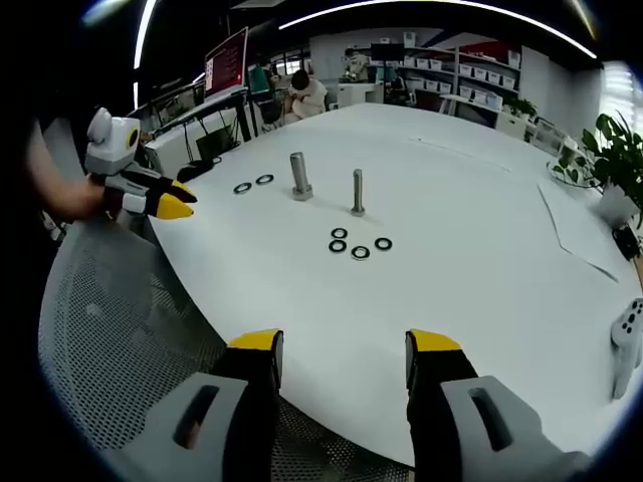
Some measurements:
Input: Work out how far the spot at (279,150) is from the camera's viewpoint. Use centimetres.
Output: 48.5 cm
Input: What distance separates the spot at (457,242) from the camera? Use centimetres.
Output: 22.1 cm
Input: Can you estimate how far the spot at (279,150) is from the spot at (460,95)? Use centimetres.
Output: 476.6 cm
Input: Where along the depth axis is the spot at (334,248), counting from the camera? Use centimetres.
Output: 23.0 cm
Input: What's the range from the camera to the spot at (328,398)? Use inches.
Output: 4.8 in
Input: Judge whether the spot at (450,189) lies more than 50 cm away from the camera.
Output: no
